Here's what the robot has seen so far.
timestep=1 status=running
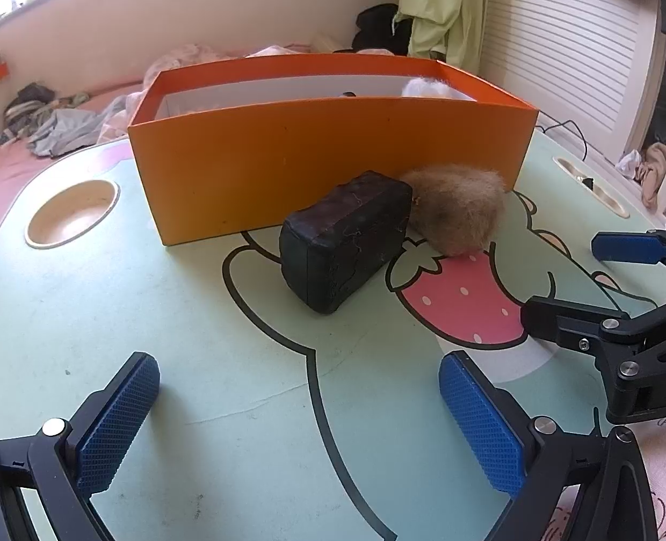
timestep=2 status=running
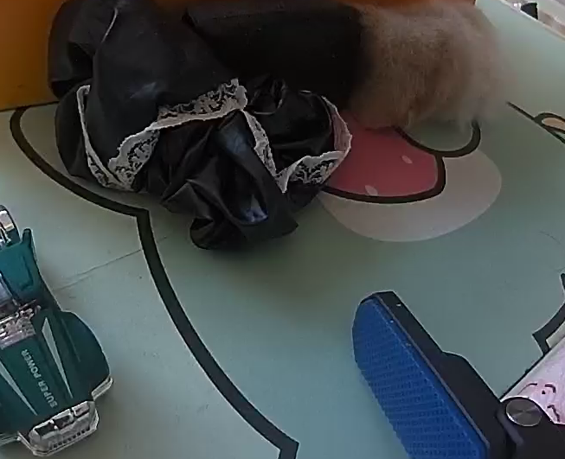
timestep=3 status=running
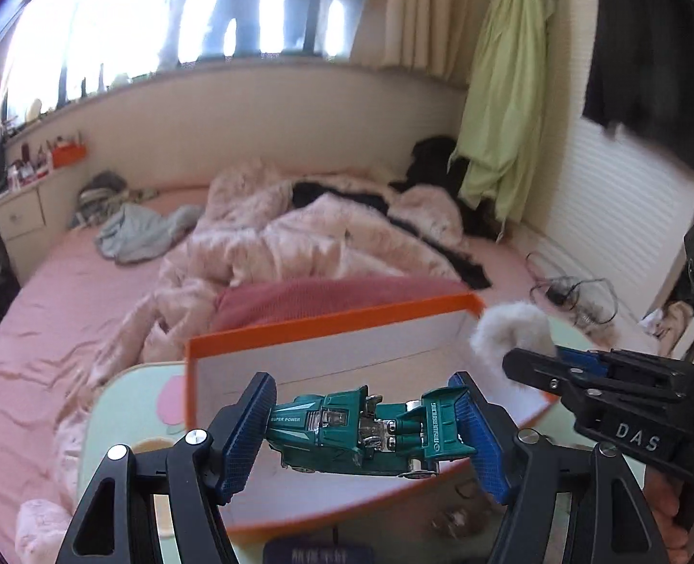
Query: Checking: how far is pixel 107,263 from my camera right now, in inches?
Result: 27.6 inches.
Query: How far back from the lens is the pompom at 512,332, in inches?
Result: 5.6 inches.
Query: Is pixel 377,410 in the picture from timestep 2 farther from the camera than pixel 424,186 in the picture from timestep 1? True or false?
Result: False.
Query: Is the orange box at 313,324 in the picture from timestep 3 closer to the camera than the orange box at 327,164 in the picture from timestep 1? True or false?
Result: False.
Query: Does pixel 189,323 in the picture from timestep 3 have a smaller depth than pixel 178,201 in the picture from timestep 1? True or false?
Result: False.
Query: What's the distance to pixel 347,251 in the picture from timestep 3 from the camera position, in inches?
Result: 20.2 inches.
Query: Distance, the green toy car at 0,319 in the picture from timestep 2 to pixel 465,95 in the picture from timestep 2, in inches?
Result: 6.5 inches.
